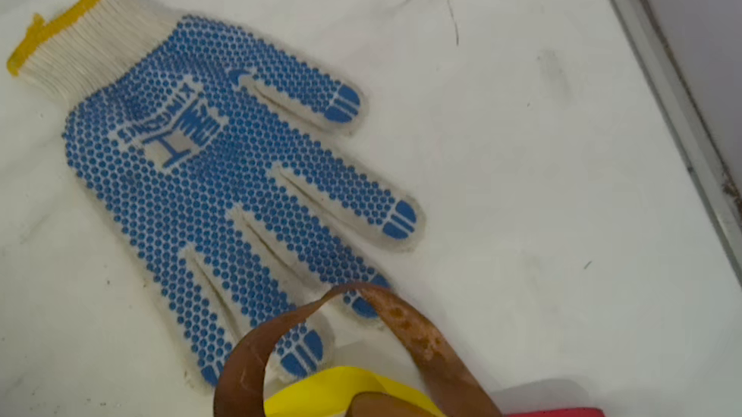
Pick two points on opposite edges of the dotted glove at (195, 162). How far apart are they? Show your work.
Actual size ~ 13.0 cm
Opposite edges: (110, 216), (331, 76)
Size in the image = sqrt((331 - 110)**2 + (216 - 76)**2) = 262 px
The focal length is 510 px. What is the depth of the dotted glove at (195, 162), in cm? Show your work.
Depth = focal length * actual size / size in the image = 510 * 13.0 / 262 = 25.3 cm
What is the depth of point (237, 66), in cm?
27.6
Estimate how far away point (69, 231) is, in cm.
24.3
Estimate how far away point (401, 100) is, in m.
0.284
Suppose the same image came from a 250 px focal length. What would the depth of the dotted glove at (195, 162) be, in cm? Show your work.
Depth = focal length * actual size / size in the image = 250 * 13.0 / 262 = 12.4 cm
